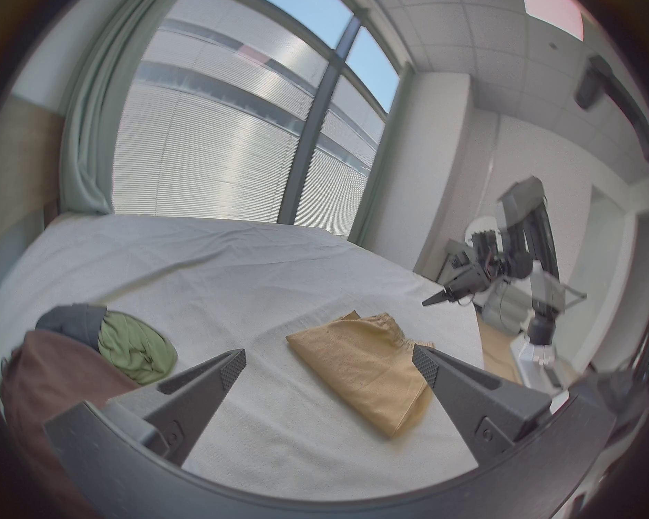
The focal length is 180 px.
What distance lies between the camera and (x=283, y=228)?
4.125ft

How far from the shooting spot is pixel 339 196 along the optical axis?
1859 mm

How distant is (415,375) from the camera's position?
0.25m

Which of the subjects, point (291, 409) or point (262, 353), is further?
point (262, 353)

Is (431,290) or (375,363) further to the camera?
(431,290)

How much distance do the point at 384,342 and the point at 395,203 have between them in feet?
6.52

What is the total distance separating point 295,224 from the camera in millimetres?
1621

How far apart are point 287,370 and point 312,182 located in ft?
5.14

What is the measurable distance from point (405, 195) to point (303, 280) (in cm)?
187.5

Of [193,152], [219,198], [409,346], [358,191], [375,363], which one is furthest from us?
[358,191]

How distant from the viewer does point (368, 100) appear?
1.58m

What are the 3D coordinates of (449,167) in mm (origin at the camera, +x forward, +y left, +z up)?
(1599, -1390, 1035)

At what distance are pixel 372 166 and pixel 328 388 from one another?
7.230ft

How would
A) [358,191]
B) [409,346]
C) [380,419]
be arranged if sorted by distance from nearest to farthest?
[380,419] → [409,346] → [358,191]

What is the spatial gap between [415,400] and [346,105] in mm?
2089

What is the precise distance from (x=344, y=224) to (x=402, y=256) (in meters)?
0.79

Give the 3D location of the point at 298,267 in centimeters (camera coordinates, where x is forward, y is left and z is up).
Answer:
(67.2, 9.9, -3.1)

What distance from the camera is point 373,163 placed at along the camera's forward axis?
75.55 inches

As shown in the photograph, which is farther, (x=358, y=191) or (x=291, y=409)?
(x=358, y=191)

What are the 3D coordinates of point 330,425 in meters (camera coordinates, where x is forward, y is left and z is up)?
(0.193, -0.008, -0.234)

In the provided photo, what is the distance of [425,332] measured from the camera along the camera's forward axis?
478 millimetres

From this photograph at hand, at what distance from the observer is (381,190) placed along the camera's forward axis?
207.7cm

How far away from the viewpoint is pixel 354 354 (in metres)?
0.29
